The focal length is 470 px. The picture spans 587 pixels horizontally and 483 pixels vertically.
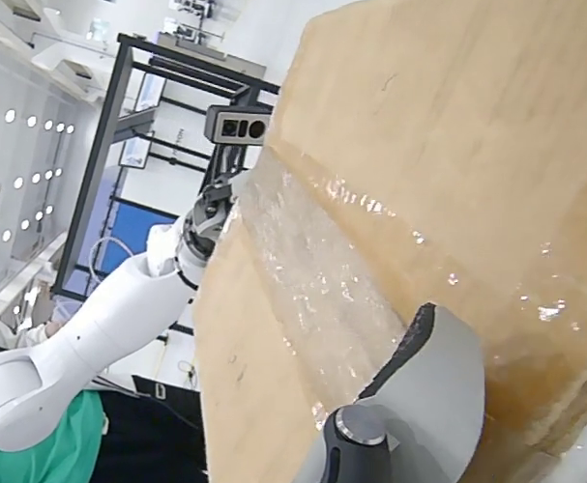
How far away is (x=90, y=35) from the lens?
17.740 feet

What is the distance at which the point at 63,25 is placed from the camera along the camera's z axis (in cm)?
534.0

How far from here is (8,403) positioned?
51.9 centimetres

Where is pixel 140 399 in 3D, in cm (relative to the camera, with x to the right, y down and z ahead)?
(-29.8, 31.2, 85.5)

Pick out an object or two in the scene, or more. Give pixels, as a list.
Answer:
- tape (370, 247)

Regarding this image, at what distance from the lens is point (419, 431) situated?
0.087 meters

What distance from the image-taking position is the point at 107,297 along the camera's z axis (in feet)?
1.854

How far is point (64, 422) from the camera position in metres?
0.775

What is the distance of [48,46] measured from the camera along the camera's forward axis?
17.322 ft

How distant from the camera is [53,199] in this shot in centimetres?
583.5
